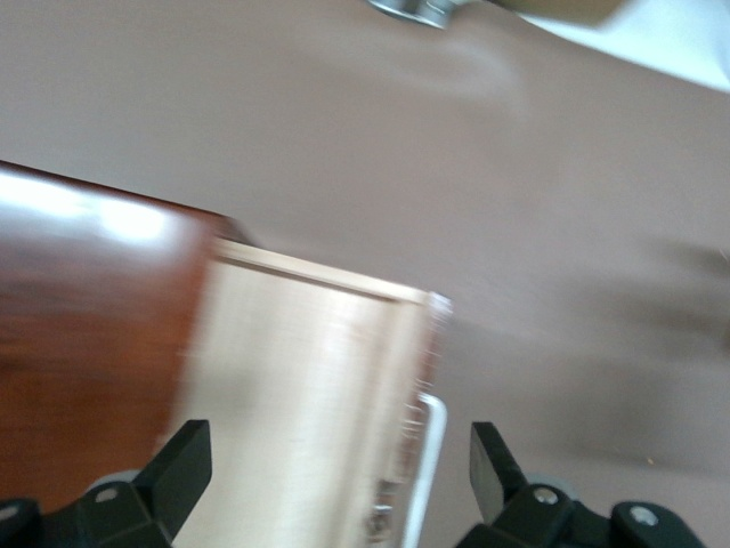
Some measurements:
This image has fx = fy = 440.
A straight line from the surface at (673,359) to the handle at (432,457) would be 33cm long.
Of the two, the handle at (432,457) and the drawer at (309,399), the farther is the handle.
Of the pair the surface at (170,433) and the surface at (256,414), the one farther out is the surface at (256,414).
